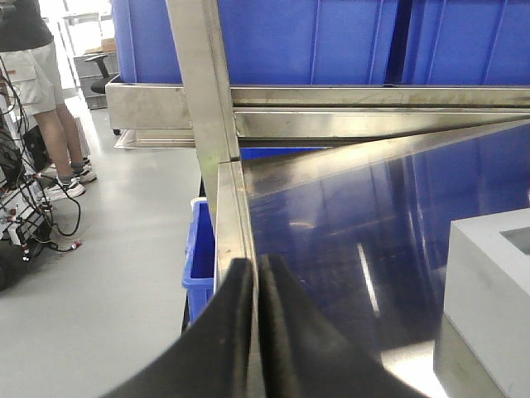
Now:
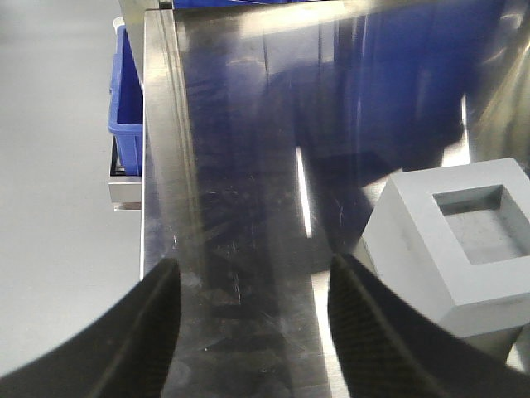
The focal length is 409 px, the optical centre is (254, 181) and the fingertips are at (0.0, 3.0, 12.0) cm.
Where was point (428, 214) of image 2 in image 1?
[499, 246]
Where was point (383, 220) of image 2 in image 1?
[457, 273]
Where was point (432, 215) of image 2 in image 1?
[504, 247]
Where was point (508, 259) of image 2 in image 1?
out of view
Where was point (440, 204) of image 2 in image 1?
[513, 242]
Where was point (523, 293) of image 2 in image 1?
out of view
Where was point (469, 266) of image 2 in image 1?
out of view
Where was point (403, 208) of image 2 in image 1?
[473, 247]
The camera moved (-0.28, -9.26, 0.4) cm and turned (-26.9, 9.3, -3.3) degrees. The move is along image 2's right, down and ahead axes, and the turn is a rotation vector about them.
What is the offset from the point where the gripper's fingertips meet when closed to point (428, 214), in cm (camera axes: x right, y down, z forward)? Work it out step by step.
In image 1: (499, 246)
Lens distortion: small
Corrected for the turn = (499, 246) rotated by (26.9, -9.3, 3.3) degrees = (423, 63)
Parallax in y = 63 - 214 = -151 px
Pixels from centre = 63 - 181 = -118 px
Depth = (focal length · move down - pixels from centre · move ahead) / parallax = (409 · (-9.26) - (-118) · 0.4) / (-151) = (-3787.34 - (-47.2)) / (-151) = -3740.14 / (-151) = 24.8 cm
Right of the camera = (x - centre x) · depth / focal length = (428 - 254) · 24.8 / 409 = 10.6 cm
Down from the camera = (y - centre y) · depth / focal length = (214 - 181) · 24.8 / 409 = 2.0 cm
Offset = (right, down, depth) - fingertips = (10.6, 2.0, 24.8) - (0.0, 3.0, 12.0) = (10.6, -1.0, 12.8) cm
Is that point where the fingertips would close? no
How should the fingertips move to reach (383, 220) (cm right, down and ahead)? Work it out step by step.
In image 1: (457, 273)
Lens distortion: small
Corrected for the turn = (457, 273) rotated by (26.9, -9.3, 3.3) degrees = (379, 87)
Parallax in y = 87 - 220 = -133 px
Pixels from centre = 87 - 181 = -94 px
Depth = (focal length · move down - pixels from centre · move ahead) / parallax = (409 · (-9.26) - (-94) · 0.4) / (-133) = (-3787.34 - (-37.6)) / (-133) = -3749.74 / (-133) = 28.2 cm
Right of the camera = (x - centre x) · depth / focal length = (383 - 254) · 28.2 / 409 = 8.9 cm
Down from the camera = (y - centre y) · depth / focal length = (220 - 181) · 28.2 / 409 = 2.7 cm
Offset = (right, down, depth) - fingertips = (8.9, 2.7, 28.2) - (0.0, 3.0, 12.0) = (8.9, -0.3, 16.2) cm
Is that point where the fingertips would close? no
